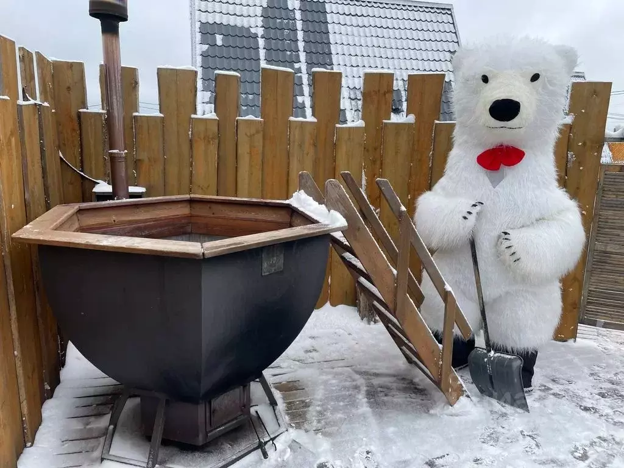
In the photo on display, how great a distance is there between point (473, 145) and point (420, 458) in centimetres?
153

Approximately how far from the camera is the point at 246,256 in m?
1.36

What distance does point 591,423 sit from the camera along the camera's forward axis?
6.67 ft

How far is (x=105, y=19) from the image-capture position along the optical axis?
2.00m

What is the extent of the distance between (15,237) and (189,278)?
0.57 meters

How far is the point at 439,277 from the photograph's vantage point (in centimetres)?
206

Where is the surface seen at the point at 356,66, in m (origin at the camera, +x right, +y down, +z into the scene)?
(0.75, -2.82, 7.38)

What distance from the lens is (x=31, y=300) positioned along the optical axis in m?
1.78

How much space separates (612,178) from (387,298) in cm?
194

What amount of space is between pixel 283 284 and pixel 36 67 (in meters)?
1.64

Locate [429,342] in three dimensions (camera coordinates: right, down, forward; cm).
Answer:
(53, 49, 198)

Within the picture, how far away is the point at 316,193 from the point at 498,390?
1.31 m

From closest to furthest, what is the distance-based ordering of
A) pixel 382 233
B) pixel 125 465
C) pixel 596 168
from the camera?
pixel 125 465
pixel 382 233
pixel 596 168

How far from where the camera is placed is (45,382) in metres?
1.98

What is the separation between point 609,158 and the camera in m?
9.42

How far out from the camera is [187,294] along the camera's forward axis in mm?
1282

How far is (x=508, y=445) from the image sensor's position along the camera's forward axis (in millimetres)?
1851

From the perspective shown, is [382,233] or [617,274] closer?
[382,233]

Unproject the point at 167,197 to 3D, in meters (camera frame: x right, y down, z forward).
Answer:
(-0.71, -0.18, 2.14)

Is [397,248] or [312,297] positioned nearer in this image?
[312,297]

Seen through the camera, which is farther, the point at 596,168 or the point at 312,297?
the point at 596,168

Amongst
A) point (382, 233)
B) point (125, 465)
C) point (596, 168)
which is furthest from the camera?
point (596, 168)

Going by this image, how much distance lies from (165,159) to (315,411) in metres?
1.66
